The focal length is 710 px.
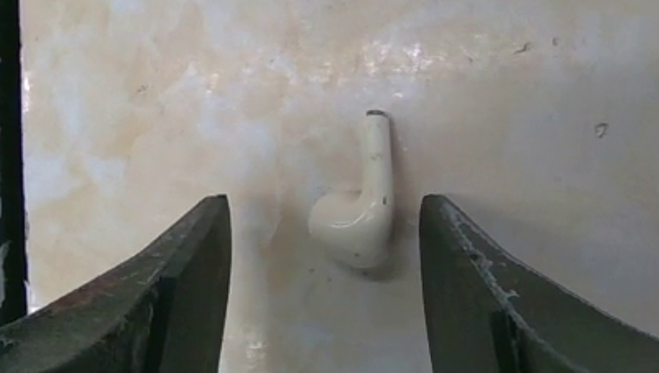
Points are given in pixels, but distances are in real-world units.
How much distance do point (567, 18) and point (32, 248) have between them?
5.34 inches

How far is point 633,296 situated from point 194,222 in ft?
0.293

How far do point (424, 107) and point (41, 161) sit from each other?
3.67 inches

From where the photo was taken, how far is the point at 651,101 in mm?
141

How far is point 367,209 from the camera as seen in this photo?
15.5 centimetres

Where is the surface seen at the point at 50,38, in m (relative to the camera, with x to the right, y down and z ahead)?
(-0.067, -0.036, 0.170)

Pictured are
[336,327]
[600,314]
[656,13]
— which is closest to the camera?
[600,314]

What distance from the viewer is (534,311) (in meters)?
0.088

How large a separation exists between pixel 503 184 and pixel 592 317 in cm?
6.4

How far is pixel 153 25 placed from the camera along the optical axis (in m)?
0.164

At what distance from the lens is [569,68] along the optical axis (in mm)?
144

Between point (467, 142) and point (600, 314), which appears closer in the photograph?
point (600, 314)

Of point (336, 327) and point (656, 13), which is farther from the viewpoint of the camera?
point (336, 327)

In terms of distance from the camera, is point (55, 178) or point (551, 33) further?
point (55, 178)

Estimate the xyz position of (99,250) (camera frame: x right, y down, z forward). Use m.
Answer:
(-0.055, 0.015, 0.172)

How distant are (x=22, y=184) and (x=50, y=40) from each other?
3.6 cm

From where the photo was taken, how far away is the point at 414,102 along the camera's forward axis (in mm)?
152

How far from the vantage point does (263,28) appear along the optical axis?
0.517 feet

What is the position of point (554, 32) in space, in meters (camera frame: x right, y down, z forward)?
(0.047, -0.032, 0.144)

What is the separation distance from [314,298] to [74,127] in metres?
0.070

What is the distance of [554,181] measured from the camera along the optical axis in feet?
0.482

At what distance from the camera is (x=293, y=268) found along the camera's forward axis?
162 mm

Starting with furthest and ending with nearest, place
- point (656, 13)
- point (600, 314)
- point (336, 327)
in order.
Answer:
point (336, 327) > point (656, 13) > point (600, 314)
